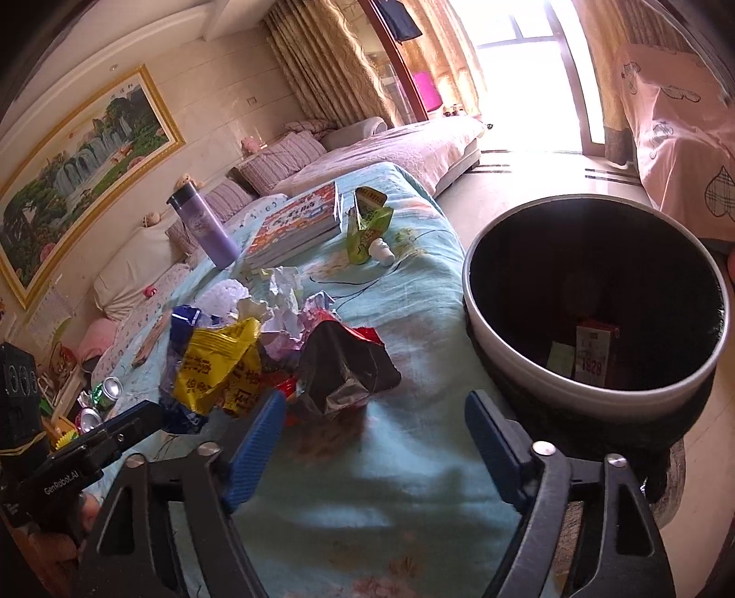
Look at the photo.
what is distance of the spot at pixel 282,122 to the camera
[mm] about 2226 mm
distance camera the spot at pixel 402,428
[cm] about 14.2 cm
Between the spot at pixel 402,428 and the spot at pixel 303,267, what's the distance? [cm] about 25.5 cm
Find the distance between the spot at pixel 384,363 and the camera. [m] about 0.137 m
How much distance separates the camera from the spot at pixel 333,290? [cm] about 27.1 cm
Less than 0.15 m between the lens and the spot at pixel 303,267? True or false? false
